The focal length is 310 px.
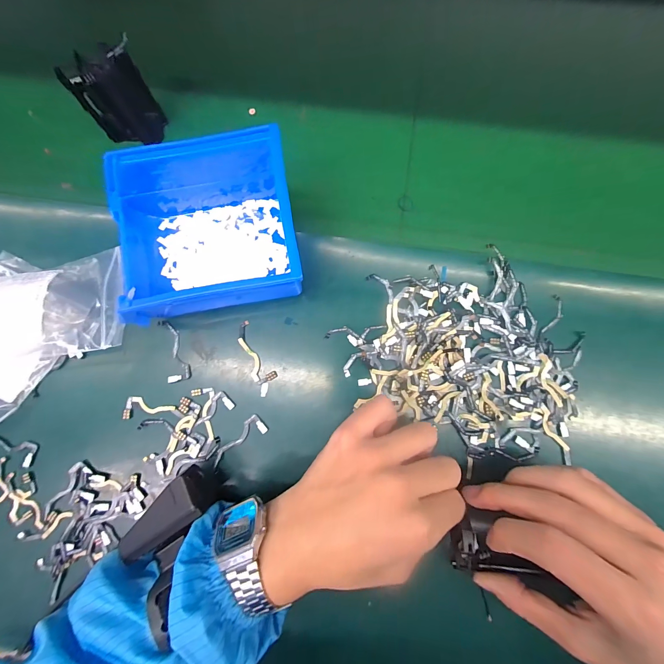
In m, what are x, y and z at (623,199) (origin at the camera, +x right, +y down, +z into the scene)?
(0.258, -0.118, 0.279)

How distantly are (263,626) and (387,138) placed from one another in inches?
15.63

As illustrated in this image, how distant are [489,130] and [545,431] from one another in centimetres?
27.4

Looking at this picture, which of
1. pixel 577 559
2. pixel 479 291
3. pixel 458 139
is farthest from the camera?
pixel 458 139

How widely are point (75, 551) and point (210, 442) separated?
0.130 meters

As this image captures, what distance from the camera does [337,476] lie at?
0.625 feet

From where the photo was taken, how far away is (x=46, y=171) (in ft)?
1.005

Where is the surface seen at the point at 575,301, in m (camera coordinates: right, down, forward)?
(0.199, -0.025, 0.257)

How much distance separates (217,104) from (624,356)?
0.423 meters

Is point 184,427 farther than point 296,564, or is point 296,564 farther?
point 184,427

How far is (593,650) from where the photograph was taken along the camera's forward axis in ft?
0.583

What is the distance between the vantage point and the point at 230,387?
25.8 centimetres

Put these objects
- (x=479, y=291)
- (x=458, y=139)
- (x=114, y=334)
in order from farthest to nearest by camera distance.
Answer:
(x=458, y=139) > (x=479, y=291) > (x=114, y=334)

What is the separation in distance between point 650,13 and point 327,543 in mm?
536

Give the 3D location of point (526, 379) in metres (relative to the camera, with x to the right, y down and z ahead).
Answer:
(0.152, 0.037, 0.245)

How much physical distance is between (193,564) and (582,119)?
1.571ft

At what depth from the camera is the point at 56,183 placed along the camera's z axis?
0.303 meters

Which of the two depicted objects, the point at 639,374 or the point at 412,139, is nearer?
the point at 639,374

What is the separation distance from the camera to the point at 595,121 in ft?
0.975

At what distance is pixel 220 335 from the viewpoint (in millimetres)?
265

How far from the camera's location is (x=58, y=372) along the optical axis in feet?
0.869

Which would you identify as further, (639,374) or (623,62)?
(623,62)

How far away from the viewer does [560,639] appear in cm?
18.9
